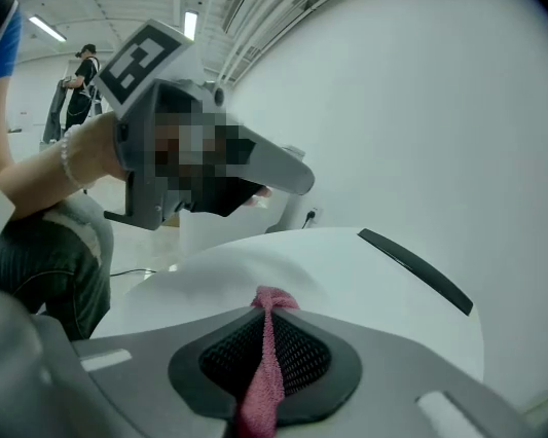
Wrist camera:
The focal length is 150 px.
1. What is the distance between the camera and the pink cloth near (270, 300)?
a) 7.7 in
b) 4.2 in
b
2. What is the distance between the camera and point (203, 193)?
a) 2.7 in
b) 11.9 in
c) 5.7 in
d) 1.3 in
c
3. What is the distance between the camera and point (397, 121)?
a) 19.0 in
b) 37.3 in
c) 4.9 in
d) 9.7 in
a
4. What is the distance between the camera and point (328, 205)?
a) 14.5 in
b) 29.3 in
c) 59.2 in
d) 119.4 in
b
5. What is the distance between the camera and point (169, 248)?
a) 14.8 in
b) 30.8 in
b
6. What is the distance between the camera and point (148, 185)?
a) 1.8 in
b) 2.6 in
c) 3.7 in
c
